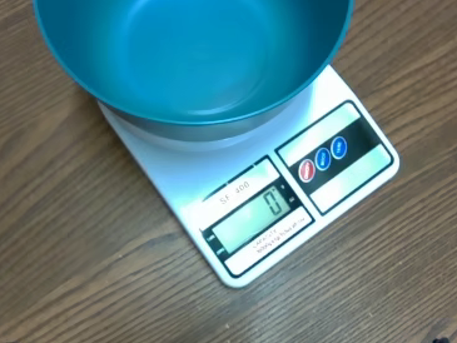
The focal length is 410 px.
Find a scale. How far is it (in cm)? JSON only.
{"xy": [257, 187], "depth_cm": 27.3}
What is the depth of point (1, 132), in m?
0.298
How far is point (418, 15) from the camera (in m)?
0.327
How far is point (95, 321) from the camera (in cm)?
27.2
